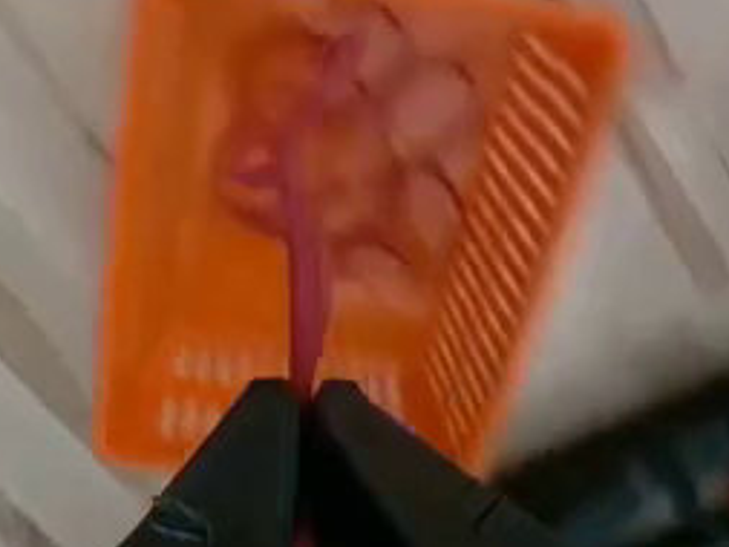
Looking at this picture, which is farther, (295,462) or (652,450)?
(652,450)

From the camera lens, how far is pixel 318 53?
10.81 inches

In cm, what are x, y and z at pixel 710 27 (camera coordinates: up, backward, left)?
(6.7, -27.2, -9.3)

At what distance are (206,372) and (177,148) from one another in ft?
0.259

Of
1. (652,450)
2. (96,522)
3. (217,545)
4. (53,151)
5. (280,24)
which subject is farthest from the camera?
(96,522)

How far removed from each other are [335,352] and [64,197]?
104mm

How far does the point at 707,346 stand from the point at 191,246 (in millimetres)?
170

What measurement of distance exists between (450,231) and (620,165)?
0.053 meters

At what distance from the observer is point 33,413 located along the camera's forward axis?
34.1 cm

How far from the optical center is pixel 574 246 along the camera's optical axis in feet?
1.000

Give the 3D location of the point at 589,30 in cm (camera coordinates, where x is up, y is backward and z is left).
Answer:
(5.5, -22.0, -4.9)

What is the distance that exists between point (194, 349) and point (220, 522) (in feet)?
0.807

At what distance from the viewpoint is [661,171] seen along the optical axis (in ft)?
0.959

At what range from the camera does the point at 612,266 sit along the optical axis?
30.8 cm

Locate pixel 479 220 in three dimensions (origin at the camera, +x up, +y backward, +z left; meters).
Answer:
(0.016, -0.285, -0.033)

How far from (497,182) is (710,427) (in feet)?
0.362

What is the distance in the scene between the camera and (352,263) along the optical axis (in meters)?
0.307

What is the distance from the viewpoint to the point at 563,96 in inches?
9.41

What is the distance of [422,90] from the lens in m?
0.280

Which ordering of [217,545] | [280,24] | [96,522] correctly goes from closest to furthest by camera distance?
[217,545] < [280,24] < [96,522]

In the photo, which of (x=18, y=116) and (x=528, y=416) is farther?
(x=528, y=416)

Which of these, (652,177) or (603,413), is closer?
(652,177)

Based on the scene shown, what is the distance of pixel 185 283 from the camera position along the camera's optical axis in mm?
307
